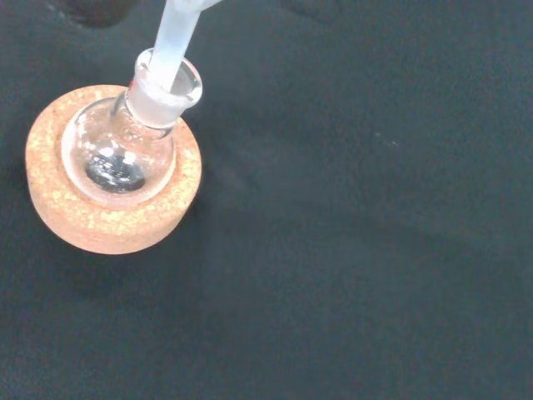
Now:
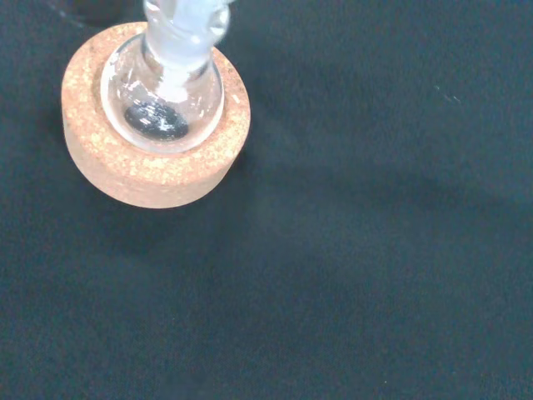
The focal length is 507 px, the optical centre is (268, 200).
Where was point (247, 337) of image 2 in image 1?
[199, 373]
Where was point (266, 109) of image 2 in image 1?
[220, 158]
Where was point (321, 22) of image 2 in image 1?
[271, 75]
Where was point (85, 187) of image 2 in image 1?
[48, 237]
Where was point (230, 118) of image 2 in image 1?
[182, 172]
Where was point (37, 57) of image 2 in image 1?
[4, 115]
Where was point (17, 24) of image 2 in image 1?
out of view
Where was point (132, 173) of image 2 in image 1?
[90, 226]
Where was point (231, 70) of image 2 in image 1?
[184, 127]
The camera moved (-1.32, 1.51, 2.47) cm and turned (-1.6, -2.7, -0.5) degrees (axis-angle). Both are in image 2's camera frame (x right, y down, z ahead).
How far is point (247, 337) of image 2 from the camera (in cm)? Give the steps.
Match in image 1: (199, 373)
Lens distortion: small
With the camera's turn undone = (199, 373) rotated by (1.6, 2.7, 0.5) degrees = (222, 356)
Parallax in x = 222 - 247 = -25 px
Pixels from centre = 222 - 268 = -46 px
Depth = (focal length * move right - pixels from centre * move ahead) / parallax = (507 * (-1.32) - (-46) * 2.47) / (-25) = (-669.24 - (-113.62)) / (-25) = -555.62 / (-25) = 22.2 cm
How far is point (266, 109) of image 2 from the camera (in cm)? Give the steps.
Match in image 1: (220, 158)
Lens distortion: small
With the camera's turn undone = (220, 158) rotated by (1.6, 2.7, 0.5) degrees = (244, 144)
Parallax in y = 144 - 109 = 35 px
Pixels from centre = 144 - 200 = -56 px
Depth = (focal length * move down - pixels from centre * move ahead) / parallax = (507 * 1.51 - (-56) * 2.47) / 35 = (765.57 - (-138.32)) / 35 = 903.89 / 35 = 25.8 cm
